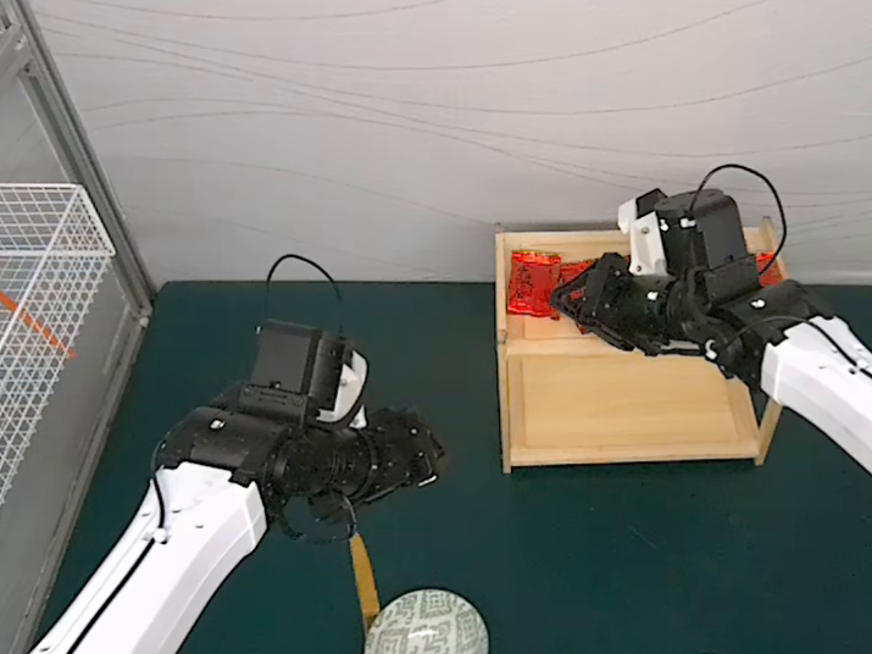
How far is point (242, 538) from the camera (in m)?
0.547
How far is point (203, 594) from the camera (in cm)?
51.9
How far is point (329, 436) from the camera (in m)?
0.693
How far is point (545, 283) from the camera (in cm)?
91.0
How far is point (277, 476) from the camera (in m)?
0.578
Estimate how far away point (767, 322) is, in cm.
65.5
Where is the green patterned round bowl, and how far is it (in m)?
(427, 647), 0.902 m
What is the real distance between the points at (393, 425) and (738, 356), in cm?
28.0
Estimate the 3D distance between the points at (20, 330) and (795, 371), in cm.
57.9
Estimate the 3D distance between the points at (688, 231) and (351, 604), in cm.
52.8
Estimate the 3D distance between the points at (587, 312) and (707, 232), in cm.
14.0
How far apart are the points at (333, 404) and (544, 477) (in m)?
0.426
